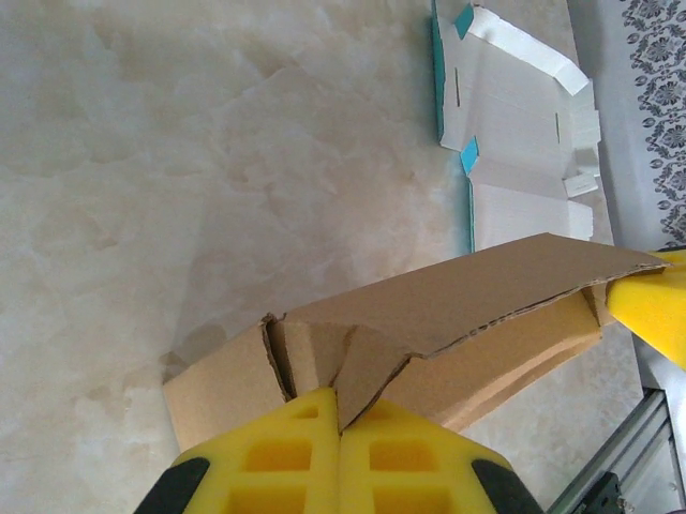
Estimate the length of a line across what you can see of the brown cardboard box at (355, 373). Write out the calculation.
Real size ≈ 21.0 cm
Opposite edges: (174, 428), (602, 300)
Size in pixels = sqrt((602 - 174)^2 + (428 - 300)^2) = 447 px
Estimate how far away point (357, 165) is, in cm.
32.3
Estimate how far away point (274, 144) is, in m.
0.282
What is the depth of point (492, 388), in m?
0.136
